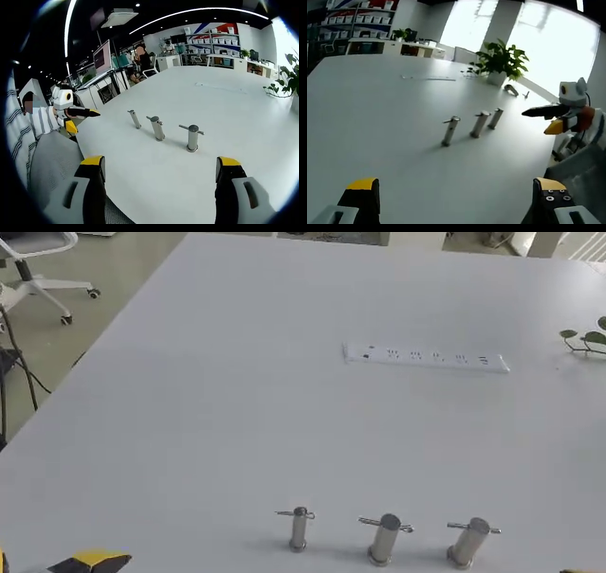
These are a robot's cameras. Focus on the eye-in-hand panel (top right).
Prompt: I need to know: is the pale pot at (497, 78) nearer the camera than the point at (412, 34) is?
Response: Yes

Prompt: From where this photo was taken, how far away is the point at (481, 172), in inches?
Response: Approximately 8.9 inches.

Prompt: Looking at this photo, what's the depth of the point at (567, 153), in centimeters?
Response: It's roughly 106.2 centimeters from the lens.

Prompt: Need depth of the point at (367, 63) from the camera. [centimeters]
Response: About 58.3 centimeters.

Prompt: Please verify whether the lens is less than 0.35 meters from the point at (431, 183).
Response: Yes

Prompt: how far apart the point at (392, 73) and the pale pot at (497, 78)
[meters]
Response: Somewhere around 0.732 meters.

